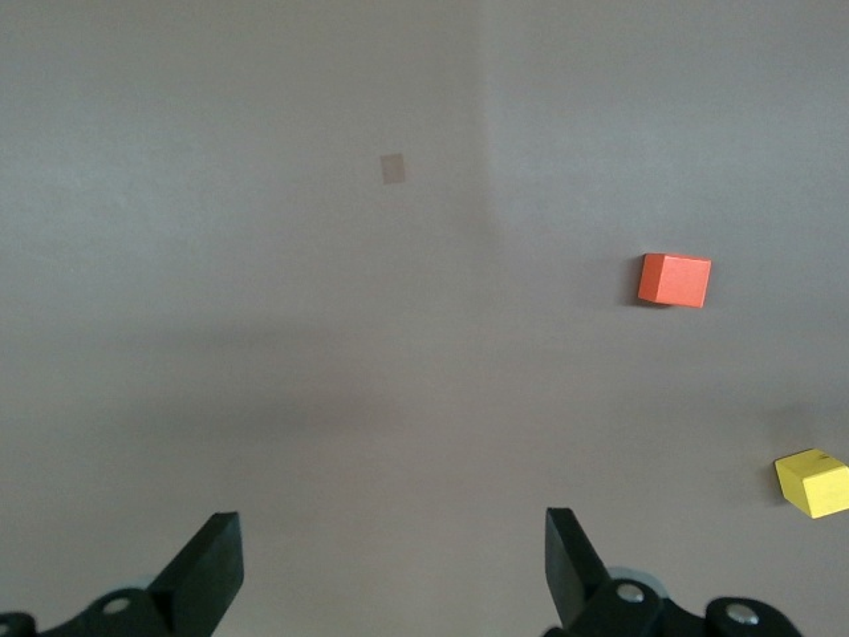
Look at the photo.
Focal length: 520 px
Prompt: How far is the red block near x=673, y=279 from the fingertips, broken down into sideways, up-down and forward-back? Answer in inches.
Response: right: 10.0, up: 3.0, forward: 13.9

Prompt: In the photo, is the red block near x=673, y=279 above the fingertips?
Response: yes

